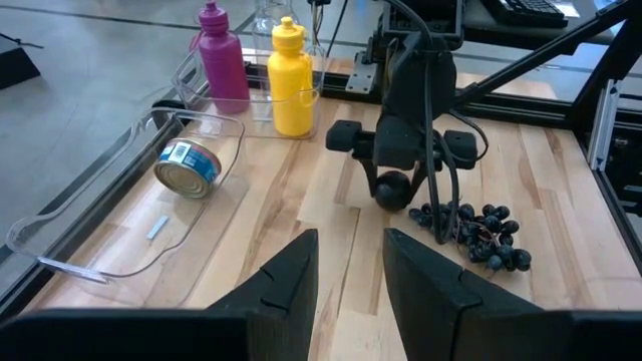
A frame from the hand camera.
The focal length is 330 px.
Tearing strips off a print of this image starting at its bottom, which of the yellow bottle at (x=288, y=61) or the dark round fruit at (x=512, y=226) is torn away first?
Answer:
the dark round fruit
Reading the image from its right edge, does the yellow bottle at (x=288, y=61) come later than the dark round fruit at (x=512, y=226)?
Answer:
yes
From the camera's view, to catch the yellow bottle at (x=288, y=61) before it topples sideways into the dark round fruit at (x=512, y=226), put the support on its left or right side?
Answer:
right
